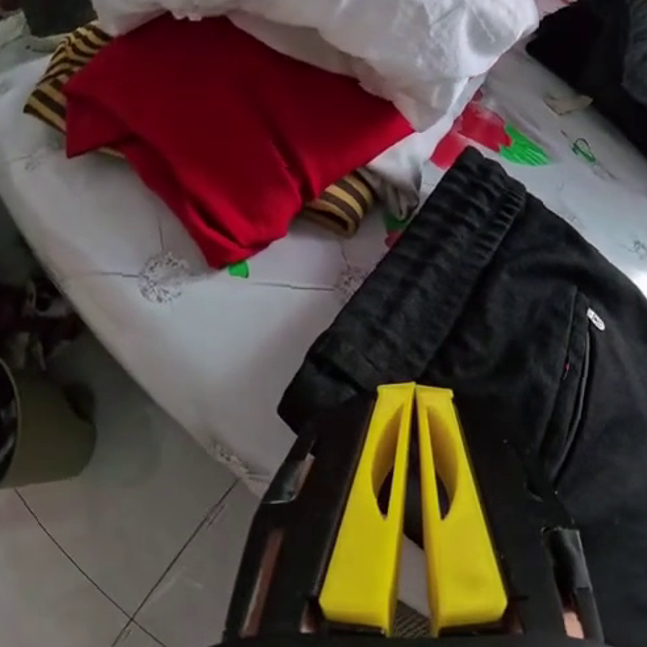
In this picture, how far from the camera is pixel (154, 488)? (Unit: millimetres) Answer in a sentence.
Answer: The camera sees pixel (154, 488) at a depth of 1013 millimetres.
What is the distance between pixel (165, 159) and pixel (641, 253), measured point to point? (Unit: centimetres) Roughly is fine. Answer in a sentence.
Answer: From pixel (165, 159) to pixel (641, 253) it is 50 centimetres.
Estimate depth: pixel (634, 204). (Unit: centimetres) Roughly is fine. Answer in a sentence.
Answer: Pixel (634, 204) lies at roughly 38 centimetres from the camera.
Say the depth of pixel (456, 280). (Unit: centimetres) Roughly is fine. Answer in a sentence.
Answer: In camera coordinates, pixel (456, 280) has a depth of 20 centimetres.
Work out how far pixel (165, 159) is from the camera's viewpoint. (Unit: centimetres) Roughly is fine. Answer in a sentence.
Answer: The z-distance from the camera to pixel (165, 159) is 23 centimetres.
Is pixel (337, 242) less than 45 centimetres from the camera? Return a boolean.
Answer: True
